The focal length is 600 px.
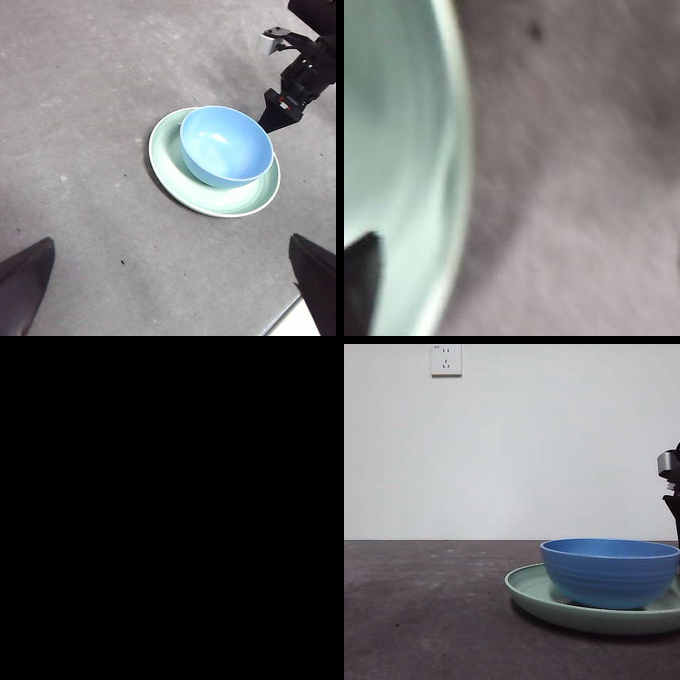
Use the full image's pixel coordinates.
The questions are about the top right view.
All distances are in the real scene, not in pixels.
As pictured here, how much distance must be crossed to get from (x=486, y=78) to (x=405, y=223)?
0.040m

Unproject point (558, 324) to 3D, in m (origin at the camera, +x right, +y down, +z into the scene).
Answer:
(0.012, 0.039, 0.155)

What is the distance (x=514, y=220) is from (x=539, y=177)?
1.3 cm

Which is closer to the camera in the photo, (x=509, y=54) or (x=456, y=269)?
(x=509, y=54)

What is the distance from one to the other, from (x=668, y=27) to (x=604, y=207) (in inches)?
1.74

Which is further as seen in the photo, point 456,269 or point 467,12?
point 456,269

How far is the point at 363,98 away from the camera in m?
0.149

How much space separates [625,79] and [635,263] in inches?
1.72

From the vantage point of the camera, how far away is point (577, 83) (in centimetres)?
13.6

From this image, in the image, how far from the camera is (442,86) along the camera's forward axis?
0.469 ft

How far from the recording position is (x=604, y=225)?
0.144 meters

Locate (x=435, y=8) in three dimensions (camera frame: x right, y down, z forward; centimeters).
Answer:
(-1.4, -3.0, 11.1)

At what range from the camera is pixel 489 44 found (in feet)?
0.453

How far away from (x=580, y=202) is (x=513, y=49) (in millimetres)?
40

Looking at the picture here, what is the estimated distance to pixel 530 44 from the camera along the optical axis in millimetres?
136

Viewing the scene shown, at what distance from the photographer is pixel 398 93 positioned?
0.146 meters

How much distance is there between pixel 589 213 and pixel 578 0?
0.050m

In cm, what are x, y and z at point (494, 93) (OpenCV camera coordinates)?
(-0.4, -1.8, 14.1)

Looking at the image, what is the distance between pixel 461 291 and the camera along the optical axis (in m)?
0.159

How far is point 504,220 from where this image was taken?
0.493ft
